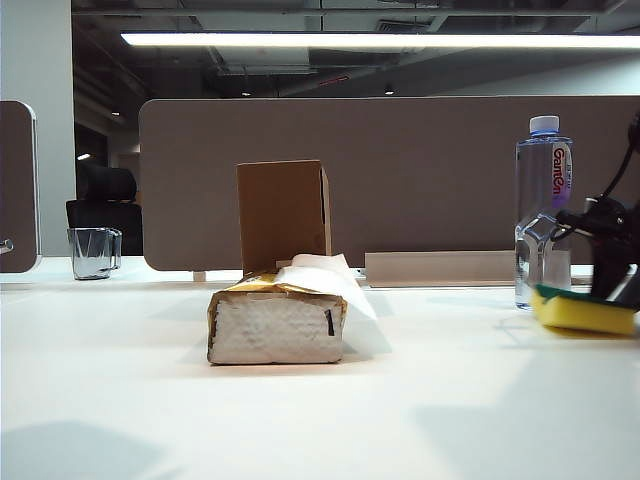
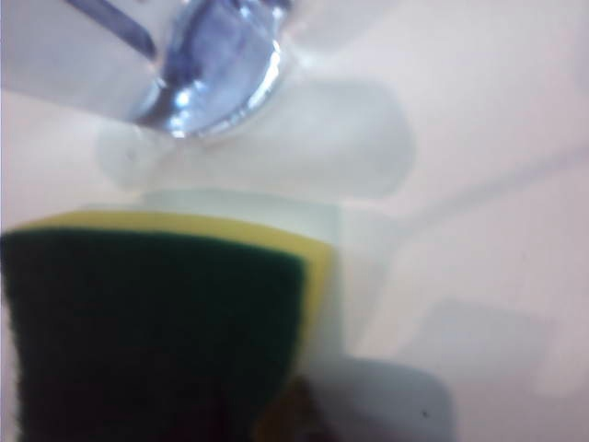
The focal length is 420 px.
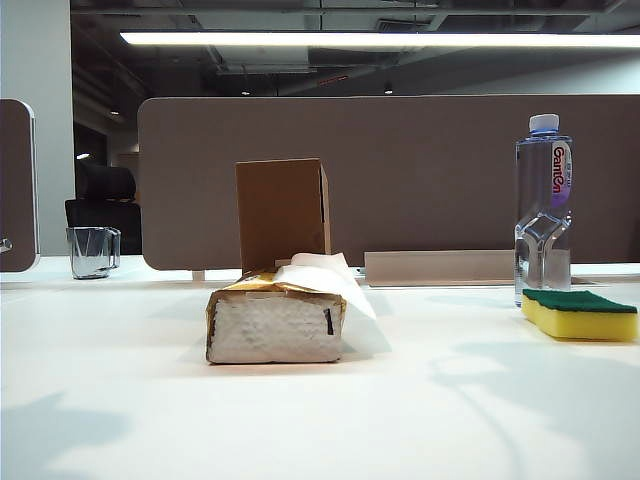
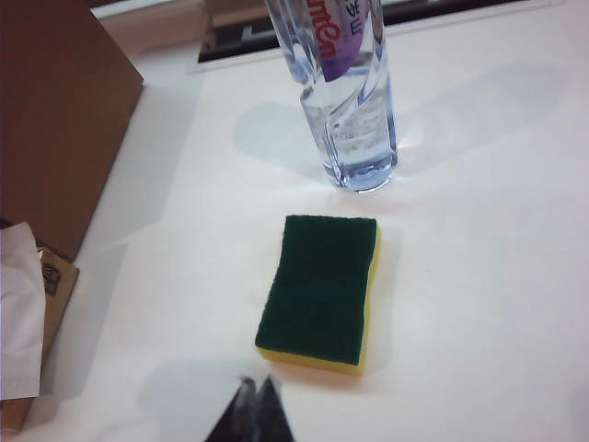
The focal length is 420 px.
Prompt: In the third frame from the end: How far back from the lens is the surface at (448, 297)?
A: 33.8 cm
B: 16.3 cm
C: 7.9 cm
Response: C: 7.9 cm

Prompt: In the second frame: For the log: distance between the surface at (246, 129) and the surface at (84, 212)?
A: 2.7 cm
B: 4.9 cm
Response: B: 4.9 cm

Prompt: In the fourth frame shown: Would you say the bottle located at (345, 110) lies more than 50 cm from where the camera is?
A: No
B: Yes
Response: A: No

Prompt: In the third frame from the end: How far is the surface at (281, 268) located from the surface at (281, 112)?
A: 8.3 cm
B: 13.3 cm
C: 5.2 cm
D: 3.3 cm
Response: D: 3.3 cm

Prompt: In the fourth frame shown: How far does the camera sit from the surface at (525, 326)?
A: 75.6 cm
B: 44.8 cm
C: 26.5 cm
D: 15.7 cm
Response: C: 26.5 cm

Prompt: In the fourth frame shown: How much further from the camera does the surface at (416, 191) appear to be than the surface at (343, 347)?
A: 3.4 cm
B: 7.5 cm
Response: B: 7.5 cm

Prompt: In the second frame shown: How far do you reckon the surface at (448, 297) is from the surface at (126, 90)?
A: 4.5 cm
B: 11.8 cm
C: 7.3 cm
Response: C: 7.3 cm

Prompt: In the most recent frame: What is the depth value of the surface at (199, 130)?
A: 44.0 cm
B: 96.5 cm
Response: A: 44.0 cm

